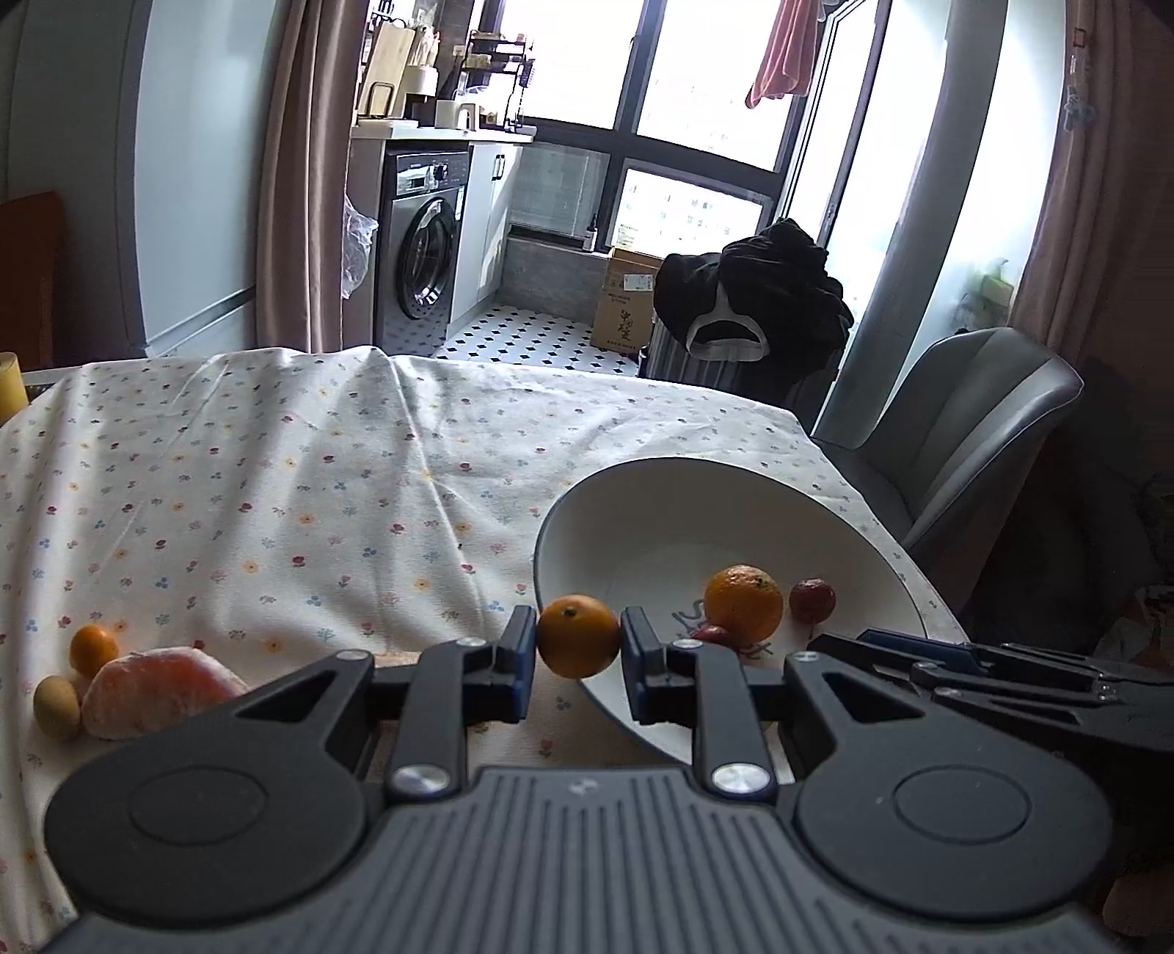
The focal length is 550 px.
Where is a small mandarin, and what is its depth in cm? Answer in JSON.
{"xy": [579, 635], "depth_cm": 14.1}
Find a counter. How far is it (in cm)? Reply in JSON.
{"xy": [257, 478], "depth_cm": 27.7}
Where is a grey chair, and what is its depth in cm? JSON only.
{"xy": [954, 434], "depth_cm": 90.7}
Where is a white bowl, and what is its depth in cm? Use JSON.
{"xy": [734, 505], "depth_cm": 32.1}
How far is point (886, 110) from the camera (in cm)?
120.9
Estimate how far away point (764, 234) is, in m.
1.194
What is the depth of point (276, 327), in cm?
103.0
